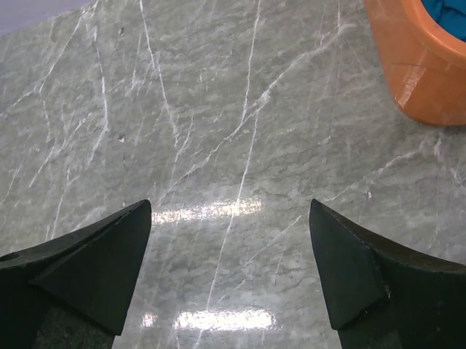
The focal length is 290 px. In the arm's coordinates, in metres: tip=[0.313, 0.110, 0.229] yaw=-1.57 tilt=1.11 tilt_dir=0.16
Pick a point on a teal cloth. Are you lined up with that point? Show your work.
Teal cloth: pixel (447, 12)
Spot straight below the gripper: (290, 224)
Error right in the picture ≈ 0.187 m
Error up in the picture ≈ 0.228 m
Picture right, in the arm's axes = (cos(yaw), sin(yaw)) = (cos(-1.57), sin(-1.57)) = (0.001, -1.000)
Picture up, in the arm's axes = (-sin(yaw), cos(yaw)) = (1.000, 0.001)
Move = error right * picture right + error up * picture up = 0.187 * (0.001, -1.000) + 0.228 * (1.000, 0.001) = (0.228, -0.187) m
Target = tip + move = (0.313, 0.110) + (0.228, -0.187) = (0.541, -0.077) m
Distance to move = sqrt(0.228^2 + (-0.187)^2) = 0.295 m
Lined up (within 0.02 m)? 0.295 >= 0.02, so no
